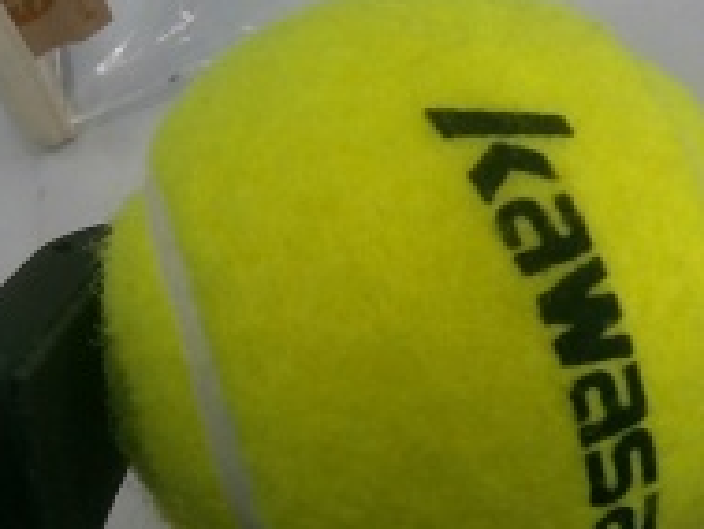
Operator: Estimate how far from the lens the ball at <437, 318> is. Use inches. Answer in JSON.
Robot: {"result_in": 2.3}
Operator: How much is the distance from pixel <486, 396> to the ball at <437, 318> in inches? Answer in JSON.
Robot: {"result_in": 0.3}
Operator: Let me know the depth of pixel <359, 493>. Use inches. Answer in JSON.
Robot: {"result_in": 2.4}
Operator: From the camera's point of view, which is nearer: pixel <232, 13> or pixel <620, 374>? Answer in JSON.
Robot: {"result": "pixel <620, 374>"}
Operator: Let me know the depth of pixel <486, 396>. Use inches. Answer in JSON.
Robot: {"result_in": 2.4}
